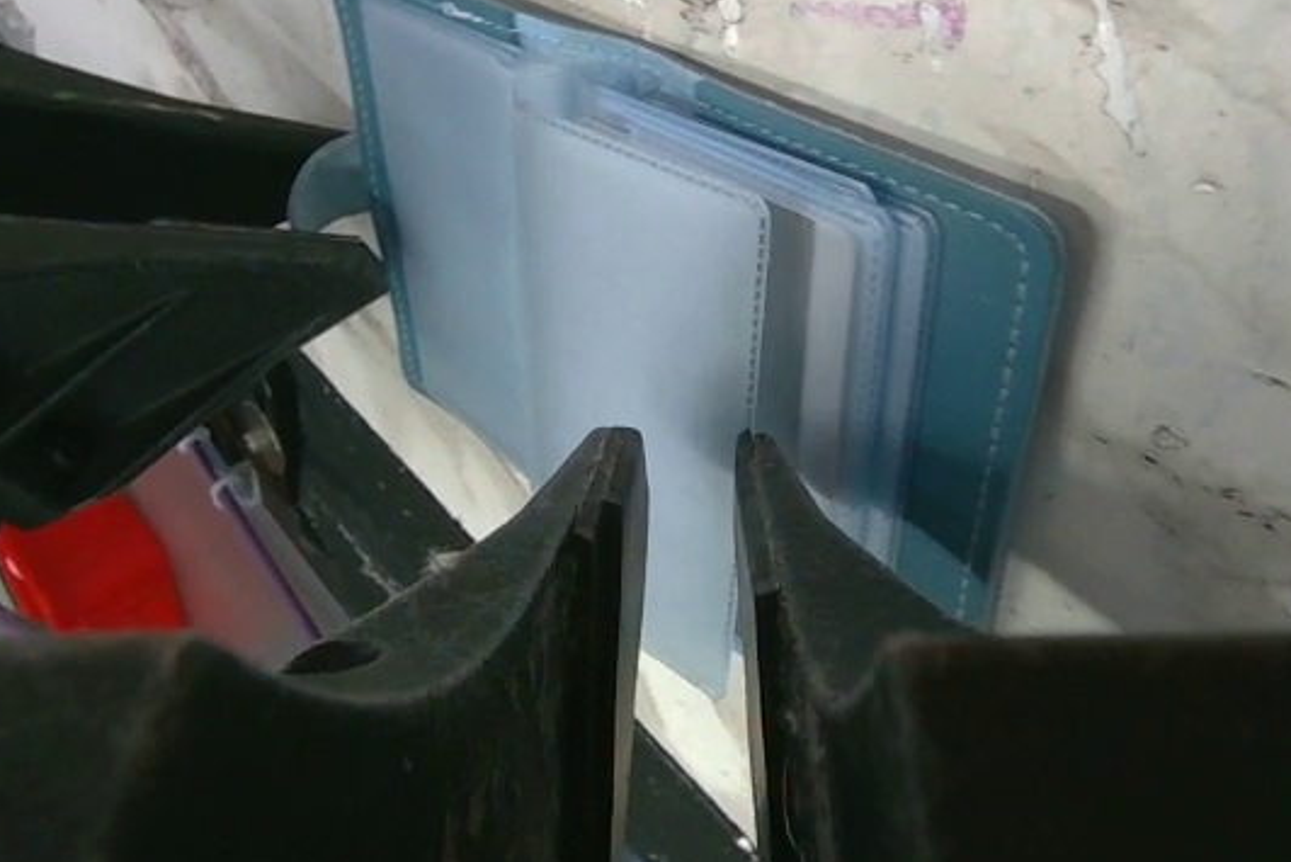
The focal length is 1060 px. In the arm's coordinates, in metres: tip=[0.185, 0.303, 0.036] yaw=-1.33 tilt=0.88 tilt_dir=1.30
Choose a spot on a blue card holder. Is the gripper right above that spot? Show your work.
Blue card holder: at (979, 324)
Where the gripper would land: (758, 412)
Gap right in the image: about 0.032 m
Gap up in the image: about 0.025 m
Image right, in the arm's axes = (cos(yaw), sin(yaw)) = (cos(-1.33), sin(-1.33)) = (0.238, -0.971)
Image up, in the arm's axes = (-sin(yaw), cos(yaw)) = (0.971, 0.238)
Move = gap right * image right + gap up * image up = 0.032 * (0.238, -0.971) + 0.025 * (0.971, 0.238) = (0.032, -0.025) m
New position = tip + move = (0.185, 0.303) + (0.032, -0.025) = (0.217, 0.278) m
Distance to move = sqrt(0.032^2 + (-0.025)^2) = 0.041 m
Lined up (within 0.02 m)? 0.041 >= 0.02, so no
